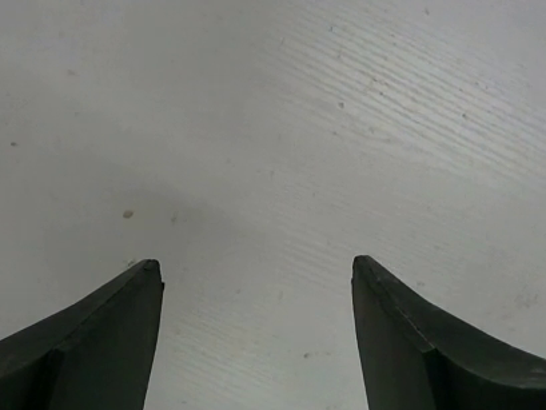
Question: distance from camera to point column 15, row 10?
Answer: I'd estimate 26.5 centimetres.

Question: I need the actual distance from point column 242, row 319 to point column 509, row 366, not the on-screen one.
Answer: They're about 22.6 centimetres apart.

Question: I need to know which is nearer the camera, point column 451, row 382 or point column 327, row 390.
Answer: It looks like point column 451, row 382 is nearer.

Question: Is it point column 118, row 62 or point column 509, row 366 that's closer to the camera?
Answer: The nearer one is point column 509, row 366.

